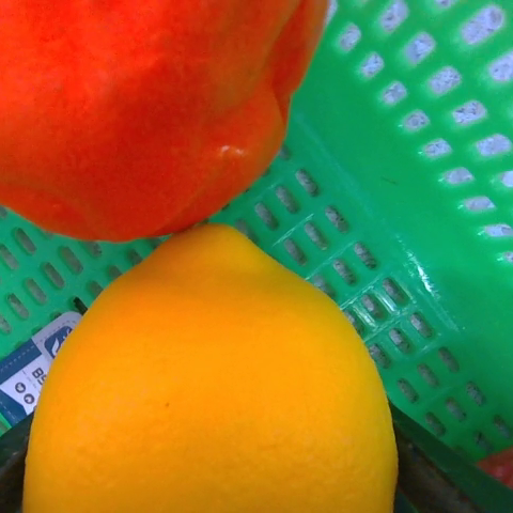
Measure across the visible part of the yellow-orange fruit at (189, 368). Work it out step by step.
Actual size ~ 5.5 cm
Endpoints: (50, 368), (376, 368)
Size in the image = 376 - 50 = 326 px
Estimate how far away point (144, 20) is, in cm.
4.1
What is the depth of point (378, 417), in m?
0.07
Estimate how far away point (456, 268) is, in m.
0.10
